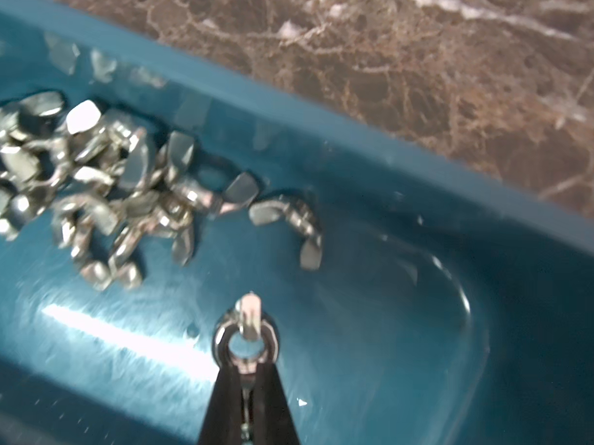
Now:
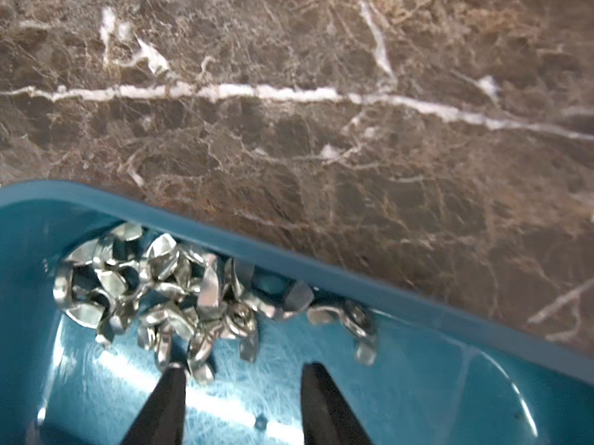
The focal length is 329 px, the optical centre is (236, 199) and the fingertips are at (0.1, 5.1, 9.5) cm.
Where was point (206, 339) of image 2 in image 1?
[131, 232]
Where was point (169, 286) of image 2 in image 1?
[91, 175]
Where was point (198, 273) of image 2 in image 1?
[126, 153]
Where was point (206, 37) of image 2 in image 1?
out of view
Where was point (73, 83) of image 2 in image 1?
out of view
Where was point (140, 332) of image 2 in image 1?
[54, 224]
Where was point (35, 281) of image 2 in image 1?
out of view
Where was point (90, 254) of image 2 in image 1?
out of view
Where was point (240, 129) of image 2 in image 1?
out of view
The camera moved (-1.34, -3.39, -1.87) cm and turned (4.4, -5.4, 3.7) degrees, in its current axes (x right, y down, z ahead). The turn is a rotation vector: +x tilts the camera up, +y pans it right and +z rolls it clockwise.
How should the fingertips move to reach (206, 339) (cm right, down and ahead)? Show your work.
Same point in image 1: (131, 232)
Lens distortion: small, but non-square pixels can throw off triangulation
Depth: about 14.8 cm
Right of the camera: about -1.4 cm
Down from the camera: about 5.9 cm
From the fingertips = (right, down, depth) - fingertips = (-1.4, 5.9, 14.8) - (0.1, 5.1, 9.5) = (-1.5, 0.8, 5.3) cm
Would the fingertips close on that exact spot? no
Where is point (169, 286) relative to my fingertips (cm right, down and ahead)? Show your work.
Same point in image 1: (91, 175)
Lens distortion: small
Corrected for the turn = (91, 175) rotated by (-4.4, 5.4, -3.7) degrees = (126, 209)
Parallax in y = 209 - 286 = -77 px
Pixels from centre = 209 - 199 = 10 px
Depth = (focal length * move down - pixels from centre * move ahead) / parallax = (329 * (-3.39) - 10 * (-1.87)) / (-77) = (-1115.31 - (-18.7)) / (-77) = -1096.61 / (-77) = 14.2 cm
Right of the camera: about -2.9 cm
Down from the camera: about 3.5 cm
From the fingertips = (right, down, depth) - fingertips = (-2.9, 3.5, 14.2) - (0.1, 5.1, 9.5) = (-3.0, -1.6, 4.7) cm
Would the fingertips close on that exact spot? no
